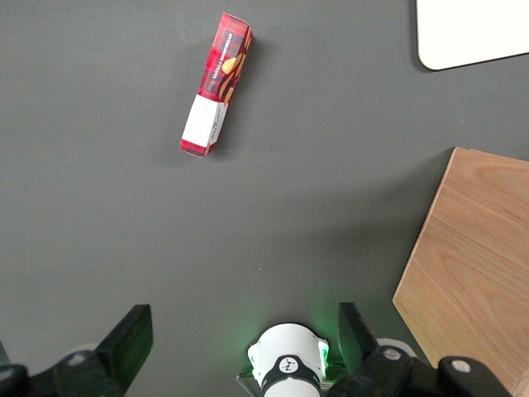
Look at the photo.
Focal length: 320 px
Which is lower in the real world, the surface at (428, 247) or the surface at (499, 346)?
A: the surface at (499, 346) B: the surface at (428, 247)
B
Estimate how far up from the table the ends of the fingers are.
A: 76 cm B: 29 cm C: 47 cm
C
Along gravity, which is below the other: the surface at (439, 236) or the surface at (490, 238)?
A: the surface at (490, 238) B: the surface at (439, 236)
B
